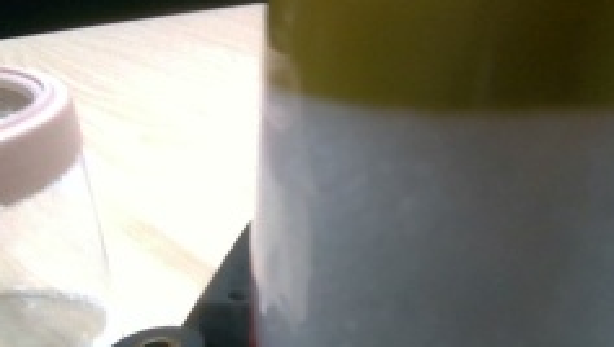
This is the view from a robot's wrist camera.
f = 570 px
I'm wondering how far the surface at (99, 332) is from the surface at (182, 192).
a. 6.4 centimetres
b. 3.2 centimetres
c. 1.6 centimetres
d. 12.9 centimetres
d
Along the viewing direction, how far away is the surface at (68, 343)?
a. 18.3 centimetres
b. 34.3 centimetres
a
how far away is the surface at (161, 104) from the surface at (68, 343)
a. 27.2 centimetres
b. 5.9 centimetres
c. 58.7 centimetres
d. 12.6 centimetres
a
